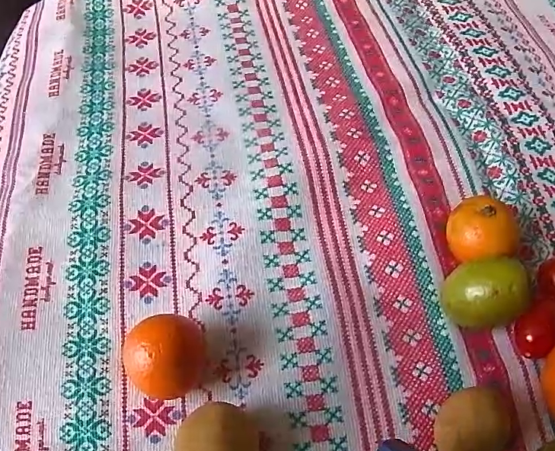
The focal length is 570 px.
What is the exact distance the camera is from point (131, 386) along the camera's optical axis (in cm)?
20.3

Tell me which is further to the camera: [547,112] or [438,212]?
[547,112]

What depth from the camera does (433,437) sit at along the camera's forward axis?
185 millimetres

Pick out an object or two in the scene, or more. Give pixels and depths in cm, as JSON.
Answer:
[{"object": "brown kiwi-like fruit", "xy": [216, 447], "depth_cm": 16.7}, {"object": "lone orange", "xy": [164, 356], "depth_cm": 18.5}]

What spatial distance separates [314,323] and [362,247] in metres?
0.044

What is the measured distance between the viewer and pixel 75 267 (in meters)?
0.236

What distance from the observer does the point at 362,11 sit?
13.61 inches

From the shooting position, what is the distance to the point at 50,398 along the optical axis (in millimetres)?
198

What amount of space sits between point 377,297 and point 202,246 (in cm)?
7.7

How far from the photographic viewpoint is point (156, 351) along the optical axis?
185 millimetres

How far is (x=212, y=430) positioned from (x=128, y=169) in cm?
14.6

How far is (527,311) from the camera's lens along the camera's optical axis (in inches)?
8.19

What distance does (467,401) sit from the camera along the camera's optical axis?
17.9 cm

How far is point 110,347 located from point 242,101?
0.150 metres

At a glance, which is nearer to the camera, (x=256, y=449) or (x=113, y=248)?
(x=256, y=449)

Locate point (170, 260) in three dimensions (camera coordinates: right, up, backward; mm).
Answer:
(-45, -15, -239)

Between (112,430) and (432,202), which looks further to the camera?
(432,202)

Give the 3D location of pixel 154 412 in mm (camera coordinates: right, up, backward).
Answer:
(-45, -69, -197)
